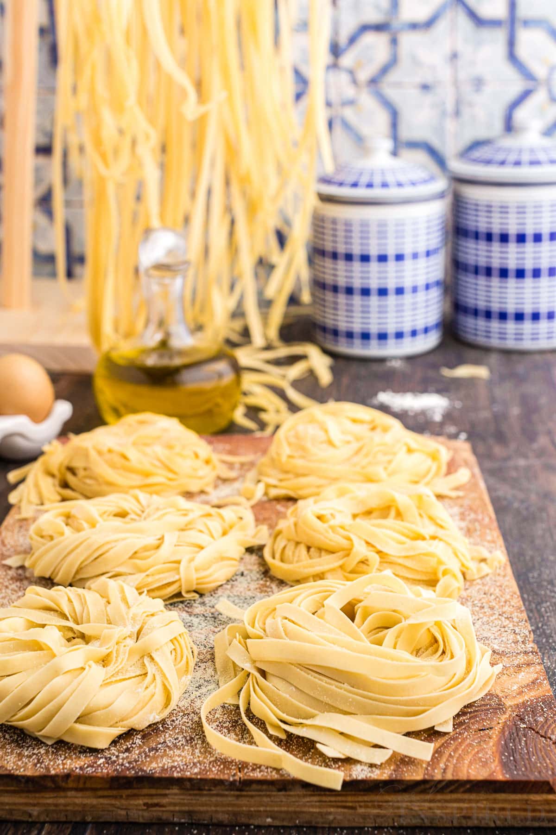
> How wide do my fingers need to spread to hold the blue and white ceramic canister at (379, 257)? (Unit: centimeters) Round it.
approximately 12 centimetres
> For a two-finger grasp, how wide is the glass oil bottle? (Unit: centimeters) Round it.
approximately 10 centimetres
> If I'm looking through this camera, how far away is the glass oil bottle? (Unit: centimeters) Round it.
approximately 118 centimetres
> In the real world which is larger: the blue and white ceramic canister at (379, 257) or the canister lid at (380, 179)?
the blue and white ceramic canister
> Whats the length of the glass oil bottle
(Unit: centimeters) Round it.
approximately 16 centimetres
